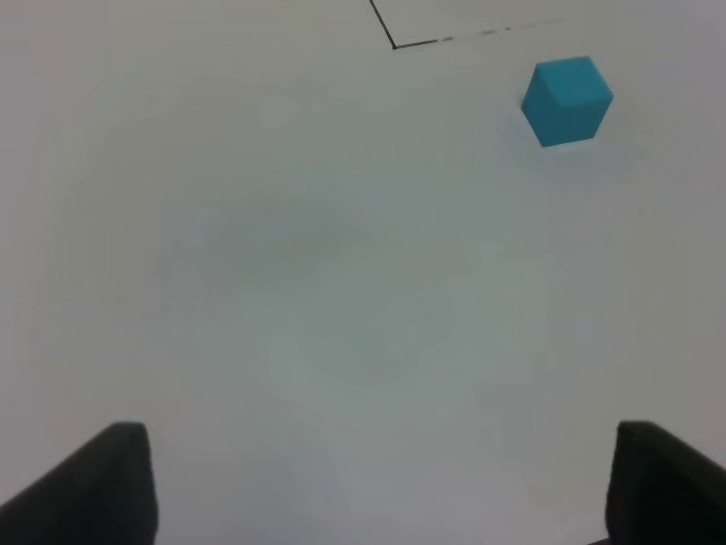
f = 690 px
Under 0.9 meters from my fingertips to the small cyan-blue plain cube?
Yes.

